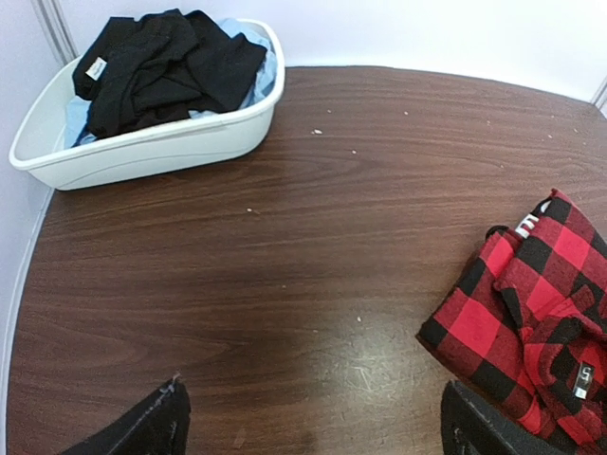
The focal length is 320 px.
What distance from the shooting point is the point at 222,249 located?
29.5 cm

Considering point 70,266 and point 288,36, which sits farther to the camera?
point 288,36

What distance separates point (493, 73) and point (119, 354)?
750mm

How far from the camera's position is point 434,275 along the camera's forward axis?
0.952 feet

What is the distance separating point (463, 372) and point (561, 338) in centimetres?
8.8

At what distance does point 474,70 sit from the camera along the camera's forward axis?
1.681ft

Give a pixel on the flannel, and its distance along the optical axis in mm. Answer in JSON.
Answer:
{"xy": [531, 314], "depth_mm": 233}

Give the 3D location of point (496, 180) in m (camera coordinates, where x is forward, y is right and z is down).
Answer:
(0.362, 0.239, -0.073)

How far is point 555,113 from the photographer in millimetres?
479

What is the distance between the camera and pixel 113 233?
0.979ft

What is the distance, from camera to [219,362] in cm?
24.2

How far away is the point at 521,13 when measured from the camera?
0.406 metres

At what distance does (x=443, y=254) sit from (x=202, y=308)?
0.236m

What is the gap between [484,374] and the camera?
219mm

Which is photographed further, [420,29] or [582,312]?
[420,29]

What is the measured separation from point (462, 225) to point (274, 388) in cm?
25.2

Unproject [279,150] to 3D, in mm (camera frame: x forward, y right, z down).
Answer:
(366, -38, -102)

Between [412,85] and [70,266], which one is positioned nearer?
[70,266]
